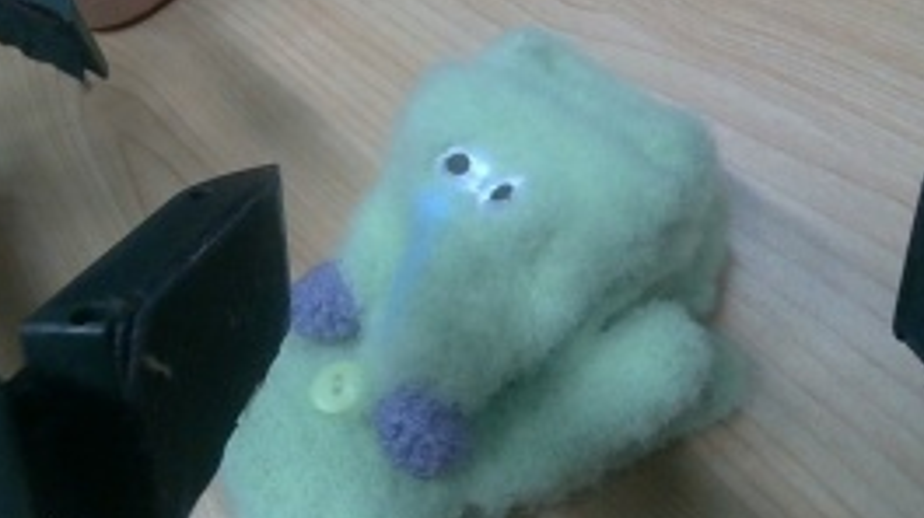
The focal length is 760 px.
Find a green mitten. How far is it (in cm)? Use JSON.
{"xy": [498, 358], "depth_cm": 13.5}
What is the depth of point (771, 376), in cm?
15.7
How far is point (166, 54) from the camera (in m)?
0.27
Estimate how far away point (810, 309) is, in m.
0.16
